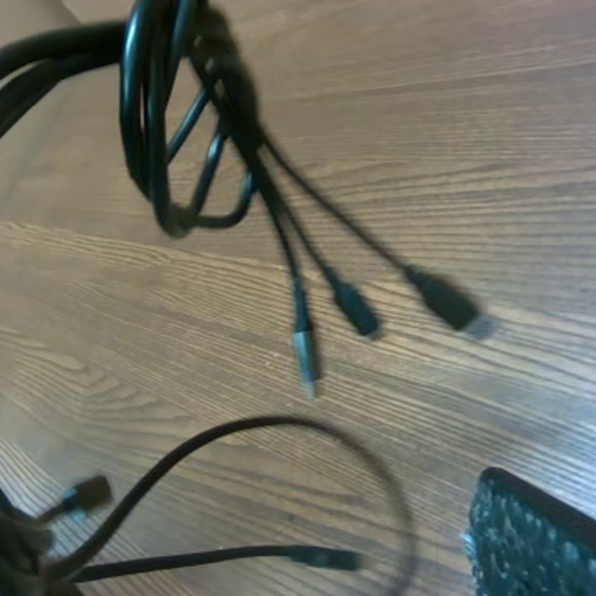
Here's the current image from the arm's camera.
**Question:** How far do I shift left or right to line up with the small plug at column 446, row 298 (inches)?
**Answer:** Roughly 7 inches right.

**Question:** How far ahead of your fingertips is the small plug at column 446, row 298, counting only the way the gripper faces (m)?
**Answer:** Roughly 0.30 metres ahead of the tips.

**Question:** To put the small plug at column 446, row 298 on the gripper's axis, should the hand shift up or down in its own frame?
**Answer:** The gripper should go down.

